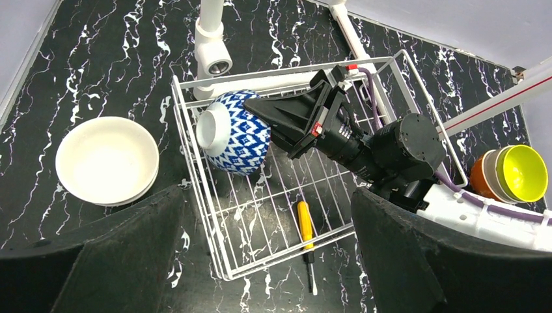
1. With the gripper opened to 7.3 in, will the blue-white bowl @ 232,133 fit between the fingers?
Yes
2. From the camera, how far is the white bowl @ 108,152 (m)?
0.391
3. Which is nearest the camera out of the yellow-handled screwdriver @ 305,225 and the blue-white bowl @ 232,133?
blue-white bowl
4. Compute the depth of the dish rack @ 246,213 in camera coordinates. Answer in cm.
45.9
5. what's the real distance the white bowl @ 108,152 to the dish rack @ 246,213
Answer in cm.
22.2
